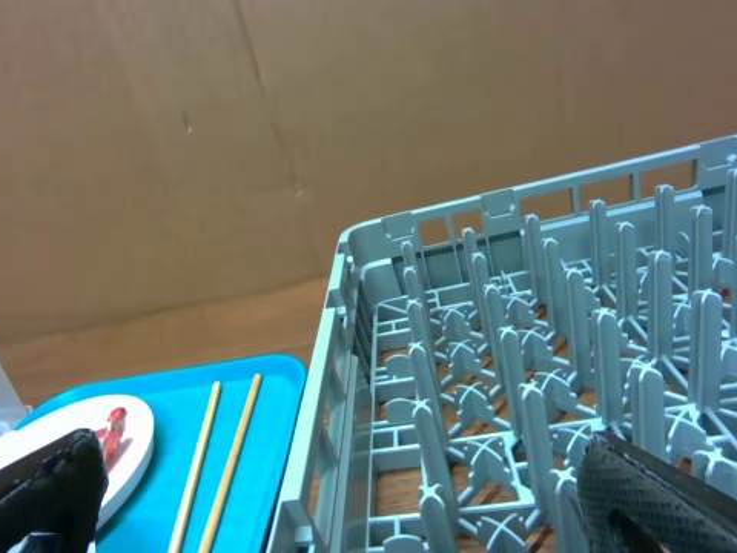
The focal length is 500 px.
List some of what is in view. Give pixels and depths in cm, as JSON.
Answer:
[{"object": "brown cardboard wall", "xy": [237, 139], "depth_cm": 56.7}, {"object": "chopsticks", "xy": [228, 480], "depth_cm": 35.1}]

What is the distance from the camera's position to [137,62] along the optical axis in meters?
0.534

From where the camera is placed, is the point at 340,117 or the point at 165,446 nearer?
the point at 165,446

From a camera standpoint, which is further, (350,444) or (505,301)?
(505,301)

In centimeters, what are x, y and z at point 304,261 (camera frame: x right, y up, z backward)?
(-8.2, 1.9, -63.5)

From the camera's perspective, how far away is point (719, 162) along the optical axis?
0.440 meters

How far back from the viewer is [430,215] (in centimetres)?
46.8

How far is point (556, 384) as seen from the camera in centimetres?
33.0

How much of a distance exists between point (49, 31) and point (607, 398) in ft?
2.097

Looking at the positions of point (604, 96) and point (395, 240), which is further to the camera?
point (604, 96)

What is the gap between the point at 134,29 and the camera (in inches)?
20.39

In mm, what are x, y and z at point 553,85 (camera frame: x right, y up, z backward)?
(190, 197, -522)

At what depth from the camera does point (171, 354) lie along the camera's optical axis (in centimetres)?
56.0

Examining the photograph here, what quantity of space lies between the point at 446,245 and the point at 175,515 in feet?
1.054

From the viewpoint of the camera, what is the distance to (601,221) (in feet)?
1.450

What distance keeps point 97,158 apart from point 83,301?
0.222 m

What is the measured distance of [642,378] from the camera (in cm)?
22.7

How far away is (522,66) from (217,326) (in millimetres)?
443
